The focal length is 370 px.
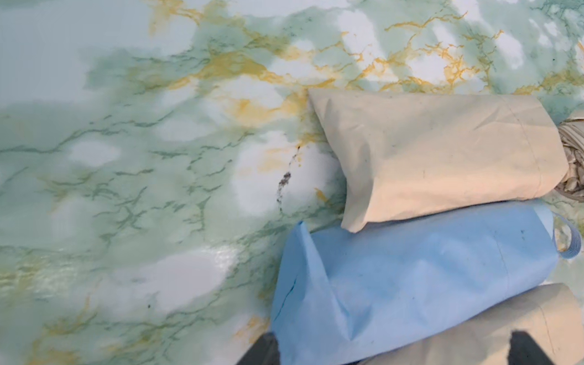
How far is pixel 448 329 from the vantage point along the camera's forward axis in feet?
0.635

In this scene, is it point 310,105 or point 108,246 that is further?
point 310,105

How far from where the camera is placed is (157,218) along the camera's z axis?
19.6 cm

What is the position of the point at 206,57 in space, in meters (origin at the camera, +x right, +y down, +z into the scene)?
(-0.042, -0.062, 0.207)

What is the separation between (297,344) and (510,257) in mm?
123

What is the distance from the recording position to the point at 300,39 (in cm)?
22.2

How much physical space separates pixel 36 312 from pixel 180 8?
140 mm

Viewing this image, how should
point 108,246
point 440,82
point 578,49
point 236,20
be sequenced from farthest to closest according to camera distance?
point 578,49 → point 440,82 → point 236,20 → point 108,246

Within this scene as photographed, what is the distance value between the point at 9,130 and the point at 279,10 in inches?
5.25

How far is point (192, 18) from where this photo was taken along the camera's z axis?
0.207 m

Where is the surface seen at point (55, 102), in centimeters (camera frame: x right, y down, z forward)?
(-9.9, -3.4, 19.0)

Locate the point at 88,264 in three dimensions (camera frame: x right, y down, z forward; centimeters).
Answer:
(-8.2, 3.1, 18.9)

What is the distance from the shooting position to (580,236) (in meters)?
0.265

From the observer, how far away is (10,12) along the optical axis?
0.188 m

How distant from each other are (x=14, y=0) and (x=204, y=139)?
9.3cm

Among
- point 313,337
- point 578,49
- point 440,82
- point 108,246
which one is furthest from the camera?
point 578,49

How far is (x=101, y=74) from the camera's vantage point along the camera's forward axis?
19.5 centimetres

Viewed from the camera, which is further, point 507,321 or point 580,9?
point 580,9

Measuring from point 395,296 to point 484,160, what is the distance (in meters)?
0.095

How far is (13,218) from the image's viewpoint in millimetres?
184

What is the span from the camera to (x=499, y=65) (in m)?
0.266

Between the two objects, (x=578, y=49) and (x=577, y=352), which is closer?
(x=577, y=352)

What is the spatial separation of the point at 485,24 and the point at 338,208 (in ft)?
0.628
